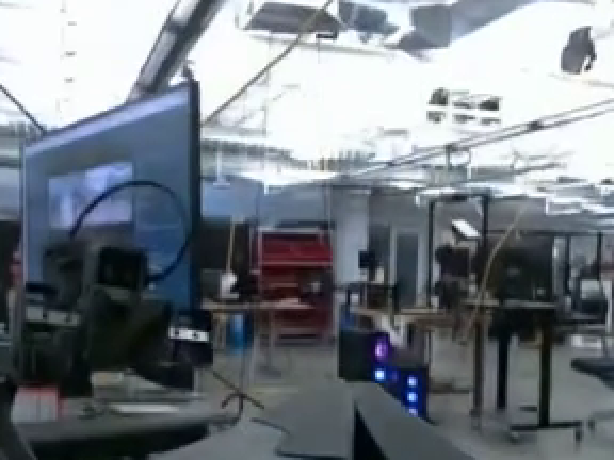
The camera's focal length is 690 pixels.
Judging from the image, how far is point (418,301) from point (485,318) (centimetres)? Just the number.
64
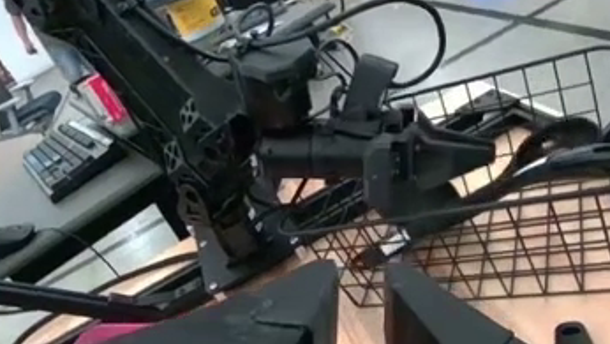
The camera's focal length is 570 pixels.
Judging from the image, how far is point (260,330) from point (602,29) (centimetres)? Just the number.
315
